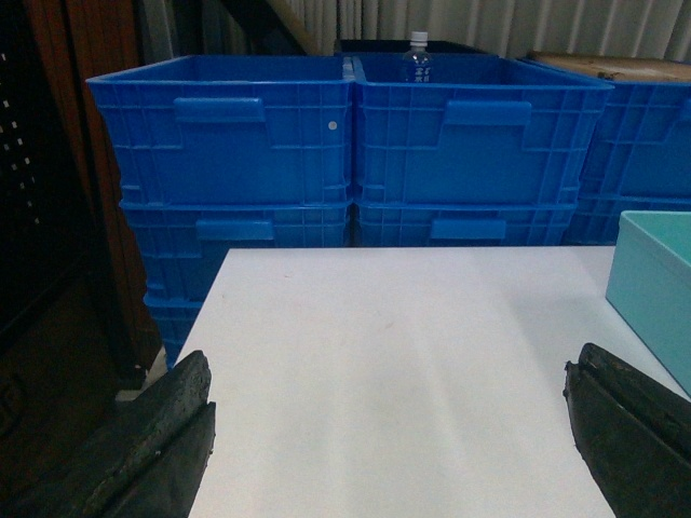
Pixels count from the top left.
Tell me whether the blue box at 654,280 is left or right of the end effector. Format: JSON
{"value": "right"}
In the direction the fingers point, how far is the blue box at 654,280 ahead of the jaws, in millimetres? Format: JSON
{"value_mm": 269}
